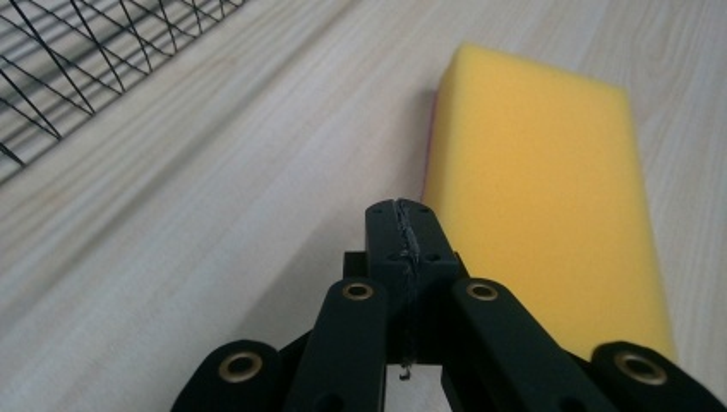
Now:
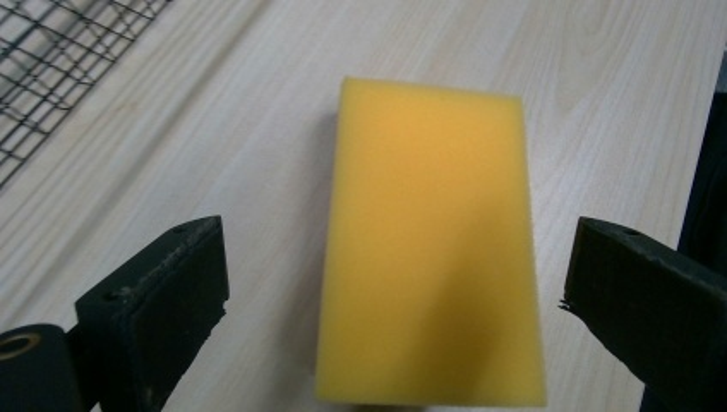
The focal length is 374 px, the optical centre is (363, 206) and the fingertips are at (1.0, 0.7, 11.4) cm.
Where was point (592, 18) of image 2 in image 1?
[655, 47]
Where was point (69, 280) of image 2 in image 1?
[152, 214]
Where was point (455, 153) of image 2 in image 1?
[568, 122]
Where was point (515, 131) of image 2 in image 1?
[622, 112]
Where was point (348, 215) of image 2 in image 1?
[473, 161]
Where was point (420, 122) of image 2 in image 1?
[534, 90]
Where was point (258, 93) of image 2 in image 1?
[354, 66]
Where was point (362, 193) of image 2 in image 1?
[485, 143]
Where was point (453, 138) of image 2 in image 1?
[566, 108]
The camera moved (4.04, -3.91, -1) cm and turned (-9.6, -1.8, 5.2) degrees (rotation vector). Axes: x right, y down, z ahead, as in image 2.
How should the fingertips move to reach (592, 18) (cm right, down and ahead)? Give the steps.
Match in image 1: (655, 47)
Lens distortion: small
With the camera's turn undone = (655, 47) rotated by (9.6, 1.8, -5.2) degrees = (685, -70)
Shift in x = 685 − 592 = 93 px
Pixels from centre = 685 − 363 = 322 px
Depth = (focal length × move right − pixels from centre × move ahead) / shift = (374 × 4.04 − 322 × (-1)) / 93 = (1510.96 − (-322)) / 93 = 1832.96 / 93 = 19.7 cm
Right of the camera ≈ 12.2 cm
Down from the camera ≈ -10.0 cm
Offset = (right, down, depth) − fingertips = (12.2, -10.0, 19.7) − (1.0, 0.7, 11.4) = (11.2, -10.7, 8.3) cm
Between the fingers? no
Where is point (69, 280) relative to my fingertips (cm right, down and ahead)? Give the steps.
Match in image 1: (152, 214)
Lens distortion: small
With the camera's turn undone = (152, 214) rotated by (9.6, 1.8, -5.2) degrees = (165, 170)
Shift in y = 170 − 280 = -110 px
Pixels from centre = 170 − 206 = -36 px
Depth = (focal length × move down − pixels from centre × move ahead) / shift = (374 × (-3.91) − (-36) × (-1)) / (-110) = (-1462.34 − 36) / (-110) = -1498.34 / (-110) = 13.6 cm
Right of the camera = (x − centre x) × depth / focal length = (69 − 363) × 13.6 / 374 = -10.7 cm
Down from the camera = (y − centre y) × depth / focal length = (280 − 206) × 13.6 / 374 = 2.7 cm
Offset = (right, down, depth) − fingertips = (-10.7, 2.7, 13.6) − (1.0, 0.7, 11.4) = (-11.7, 2.0, 2.2) cm
Between the fingers? no
